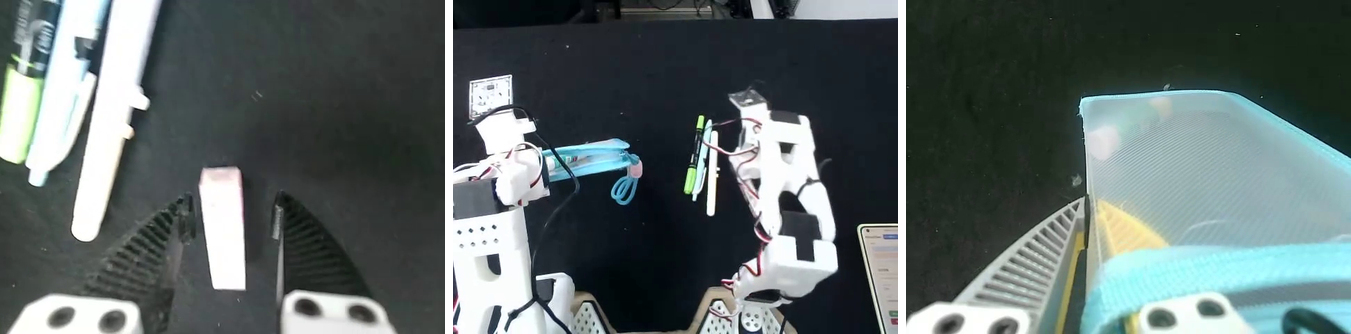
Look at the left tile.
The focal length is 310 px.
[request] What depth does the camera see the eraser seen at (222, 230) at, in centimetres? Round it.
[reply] 13 centimetres
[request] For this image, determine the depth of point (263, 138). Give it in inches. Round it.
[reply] 5 inches
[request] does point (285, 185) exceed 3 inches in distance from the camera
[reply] yes
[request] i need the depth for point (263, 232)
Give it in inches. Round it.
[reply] 6 inches
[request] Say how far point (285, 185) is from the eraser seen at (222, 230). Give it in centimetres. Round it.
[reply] 3 centimetres
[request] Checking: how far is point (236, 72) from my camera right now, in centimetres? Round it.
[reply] 12 centimetres
